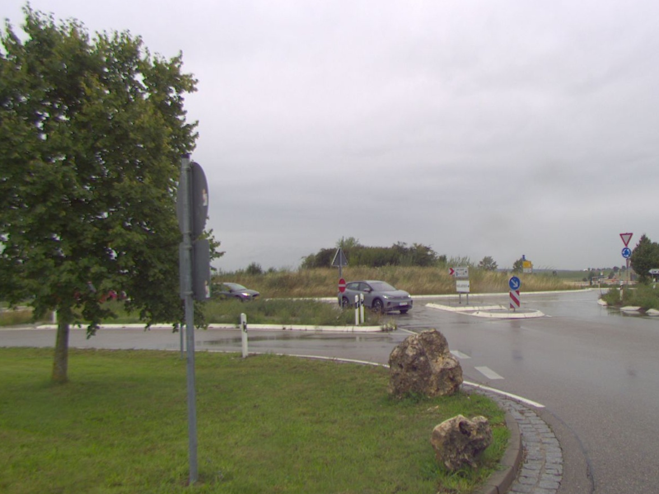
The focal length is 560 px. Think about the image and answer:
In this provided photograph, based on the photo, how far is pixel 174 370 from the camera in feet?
40.2

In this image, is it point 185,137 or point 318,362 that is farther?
point 318,362

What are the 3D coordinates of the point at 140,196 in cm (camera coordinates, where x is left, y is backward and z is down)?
(282, -873, -73)

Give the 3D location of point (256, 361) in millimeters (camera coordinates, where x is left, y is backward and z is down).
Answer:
(1622, -12682, 2509)

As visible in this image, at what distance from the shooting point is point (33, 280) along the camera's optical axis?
8071 mm

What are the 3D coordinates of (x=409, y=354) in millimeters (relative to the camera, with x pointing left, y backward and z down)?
(-1060, -7205, 1368)

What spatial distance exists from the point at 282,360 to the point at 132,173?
16.9 ft

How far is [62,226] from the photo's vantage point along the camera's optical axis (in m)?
8.19

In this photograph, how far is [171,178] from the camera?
9.57 meters

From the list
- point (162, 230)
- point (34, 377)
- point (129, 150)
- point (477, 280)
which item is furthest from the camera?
point (477, 280)

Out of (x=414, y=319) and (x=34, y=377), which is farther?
(x=414, y=319)

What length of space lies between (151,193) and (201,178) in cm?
418

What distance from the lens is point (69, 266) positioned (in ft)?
26.0

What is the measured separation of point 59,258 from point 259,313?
16.0 metres

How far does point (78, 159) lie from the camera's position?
28.4ft

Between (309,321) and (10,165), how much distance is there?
15.4 metres

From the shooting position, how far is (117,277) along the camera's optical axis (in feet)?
26.7

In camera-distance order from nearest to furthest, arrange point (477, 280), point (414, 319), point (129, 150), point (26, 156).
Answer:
point (26, 156)
point (129, 150)
point (414, 319)
point (477, 280)

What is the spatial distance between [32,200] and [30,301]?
4.62 ft

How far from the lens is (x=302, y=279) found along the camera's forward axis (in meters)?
45.0

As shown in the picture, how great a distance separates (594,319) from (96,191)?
17655 millimetres

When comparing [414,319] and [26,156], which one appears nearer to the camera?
[26,156]

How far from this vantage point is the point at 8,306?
31.8ft
